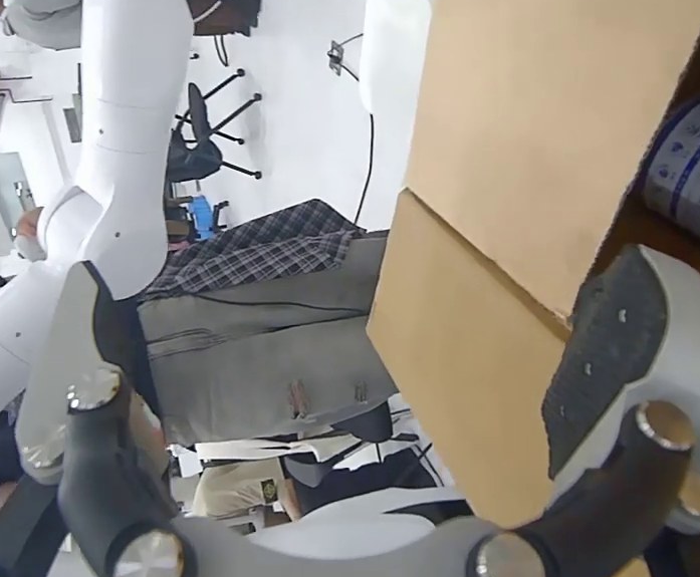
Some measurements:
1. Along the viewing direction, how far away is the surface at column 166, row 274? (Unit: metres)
0.829
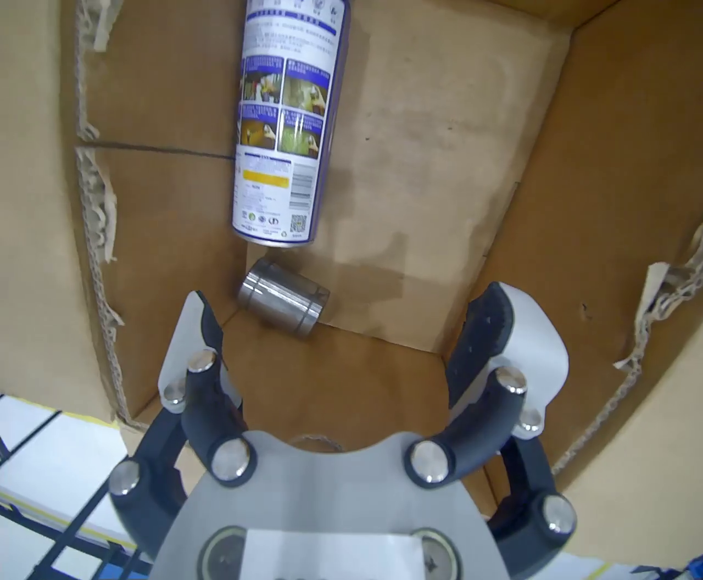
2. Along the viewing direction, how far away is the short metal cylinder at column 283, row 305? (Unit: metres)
0.216
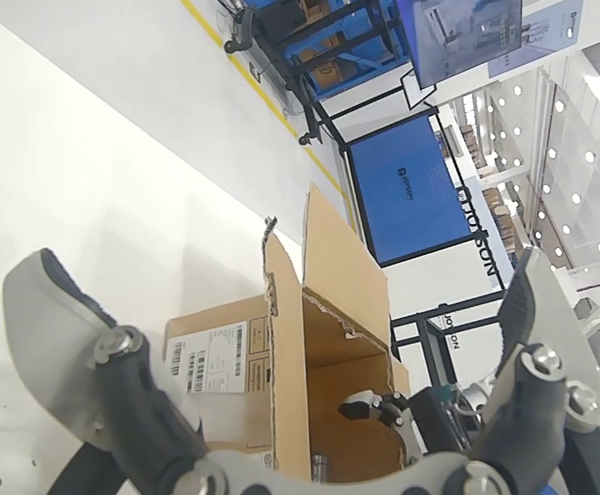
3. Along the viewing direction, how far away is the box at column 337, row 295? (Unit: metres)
0.415
